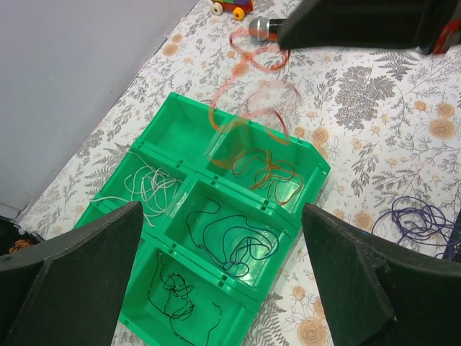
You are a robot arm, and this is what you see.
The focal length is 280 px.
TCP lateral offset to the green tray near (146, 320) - Left by 11.6cm.
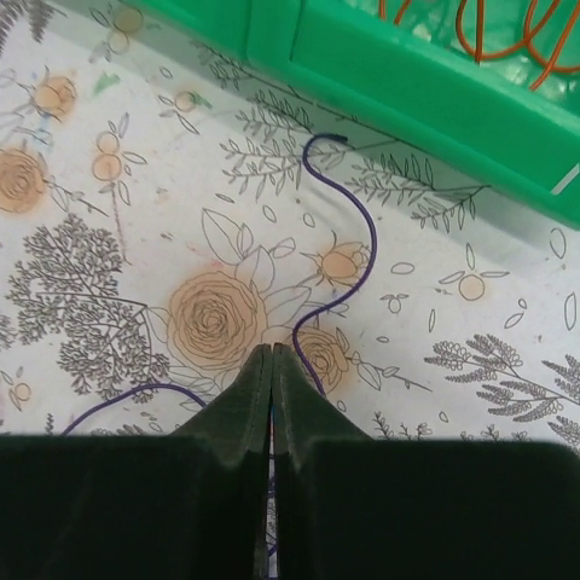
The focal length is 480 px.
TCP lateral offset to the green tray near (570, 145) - Right by 8.1cm.
